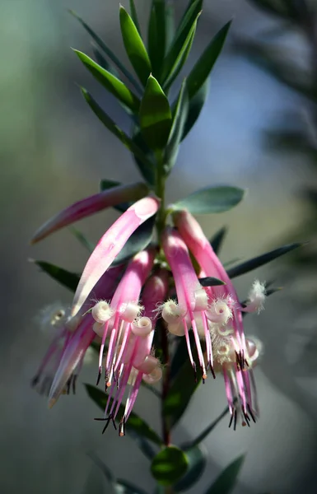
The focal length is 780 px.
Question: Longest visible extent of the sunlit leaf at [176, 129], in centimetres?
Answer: It's 1.9 cm long.

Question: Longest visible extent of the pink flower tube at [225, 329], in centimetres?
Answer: It's 4.0 cm long.

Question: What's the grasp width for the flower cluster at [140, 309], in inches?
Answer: It's about 1.7 in across.

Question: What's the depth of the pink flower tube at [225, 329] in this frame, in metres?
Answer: Somewhere near 0.143 m.

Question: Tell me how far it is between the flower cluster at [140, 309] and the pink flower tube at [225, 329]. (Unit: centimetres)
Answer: About 1.6 cm.

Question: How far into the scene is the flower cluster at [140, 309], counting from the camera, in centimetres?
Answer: Estimated at 14.2 cm.

